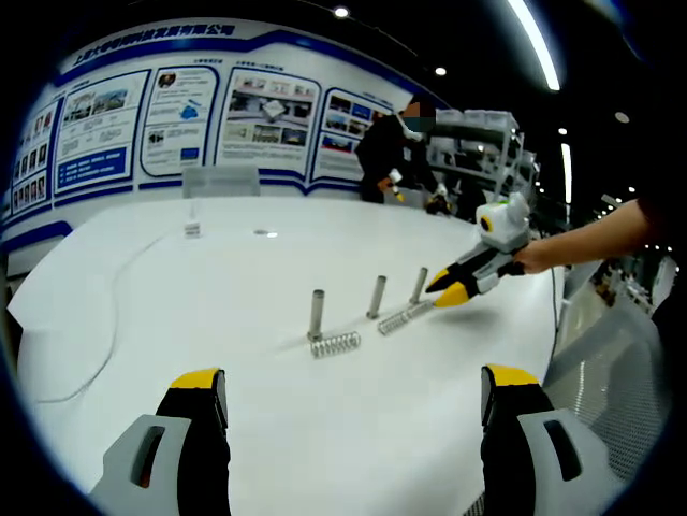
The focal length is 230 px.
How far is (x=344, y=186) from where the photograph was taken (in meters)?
2.54

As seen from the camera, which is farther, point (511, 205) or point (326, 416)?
point (511, 205)

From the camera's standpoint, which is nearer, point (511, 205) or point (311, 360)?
point (311, 360)

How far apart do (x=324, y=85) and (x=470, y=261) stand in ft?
8.06

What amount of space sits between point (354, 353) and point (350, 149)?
254.9cm

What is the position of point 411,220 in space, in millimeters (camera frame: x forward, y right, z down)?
(1050, 295, -203)

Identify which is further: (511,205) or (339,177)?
(339,177)

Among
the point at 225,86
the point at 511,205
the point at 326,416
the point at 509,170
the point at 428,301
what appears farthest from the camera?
the point at 509,170

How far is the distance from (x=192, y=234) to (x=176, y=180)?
1.79 m

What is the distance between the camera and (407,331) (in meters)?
0.27

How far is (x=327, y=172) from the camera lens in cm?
235.4

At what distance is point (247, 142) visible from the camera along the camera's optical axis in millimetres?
1749

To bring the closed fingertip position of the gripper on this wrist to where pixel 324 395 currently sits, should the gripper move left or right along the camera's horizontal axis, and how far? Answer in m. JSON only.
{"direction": "left", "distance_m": 0.025}

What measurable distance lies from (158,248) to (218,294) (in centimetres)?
23.4

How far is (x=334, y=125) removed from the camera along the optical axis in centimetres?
213.1

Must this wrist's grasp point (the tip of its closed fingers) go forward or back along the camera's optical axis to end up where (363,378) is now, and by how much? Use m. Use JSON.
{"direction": "forward", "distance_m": 0.080}

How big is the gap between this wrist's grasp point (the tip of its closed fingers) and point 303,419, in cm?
8.0

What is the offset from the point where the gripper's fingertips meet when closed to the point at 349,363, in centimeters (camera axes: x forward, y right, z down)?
(9.5, -0.4, 4.1)

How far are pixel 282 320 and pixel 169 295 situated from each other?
0.17 m

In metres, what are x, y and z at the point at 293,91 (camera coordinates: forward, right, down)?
(1.732, -0.560, -1.694)

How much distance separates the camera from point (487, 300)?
39.3 centimetres

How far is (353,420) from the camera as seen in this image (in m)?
0.15

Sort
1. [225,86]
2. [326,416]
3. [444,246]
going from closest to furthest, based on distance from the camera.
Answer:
[326,416], [444,246], [225,86]

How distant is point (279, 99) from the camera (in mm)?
1701

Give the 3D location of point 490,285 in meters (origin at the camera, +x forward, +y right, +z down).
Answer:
(0.270, 0.193, 0.030)

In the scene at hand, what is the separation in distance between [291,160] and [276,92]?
0.75 meters

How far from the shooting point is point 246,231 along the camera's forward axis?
0.51 m
